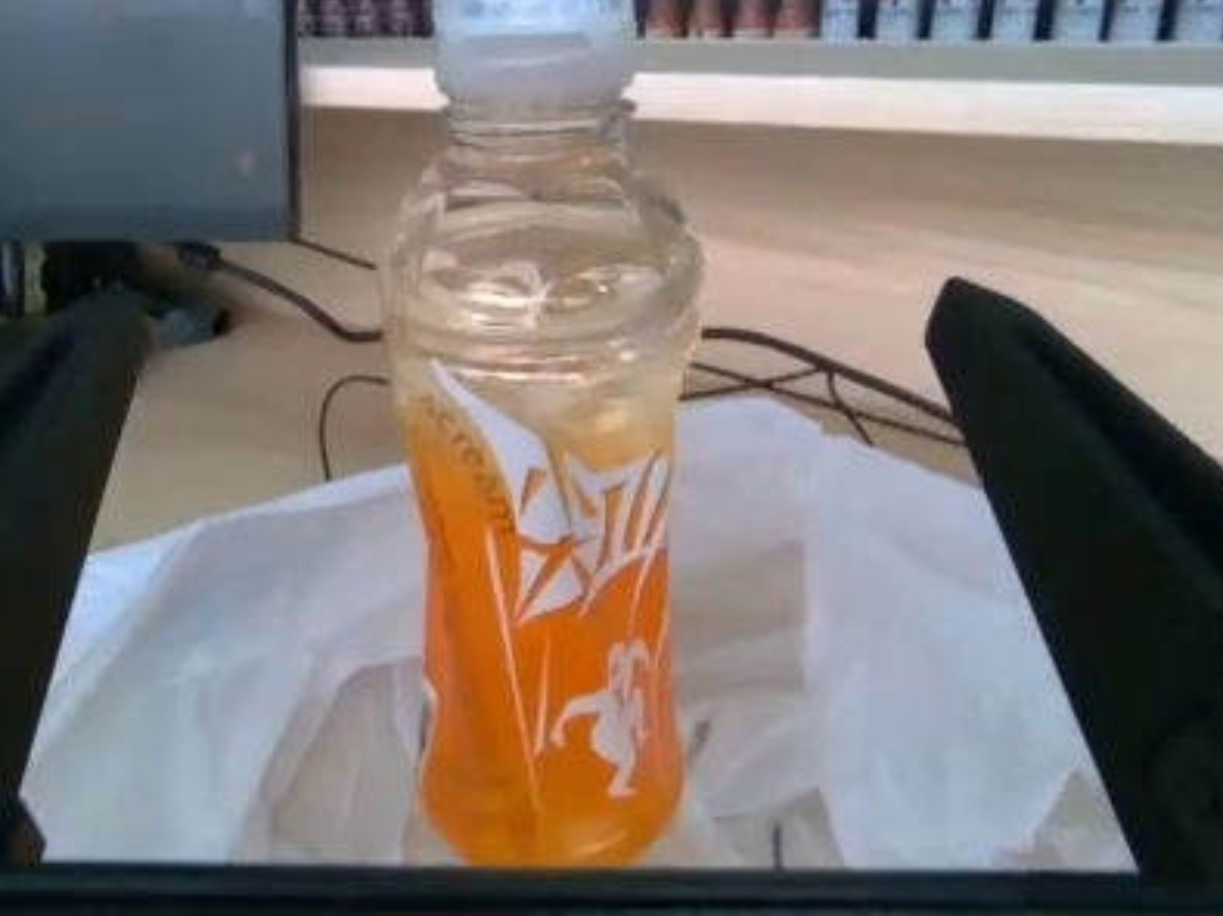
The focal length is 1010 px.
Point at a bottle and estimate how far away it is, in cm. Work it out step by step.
Location: (538, 274)
Edges: (395, 391), (678, 391)
Size in the image = 678 − 395 = 283 px
Actual size ≈ 5.7 cm
Depth = focal length × actual size ÷ size in the image = 1010 × 5.7 ÷ 283 = 20.3 cm
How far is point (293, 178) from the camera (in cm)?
46.4
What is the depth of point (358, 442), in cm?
50.6
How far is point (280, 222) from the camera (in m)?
0.466
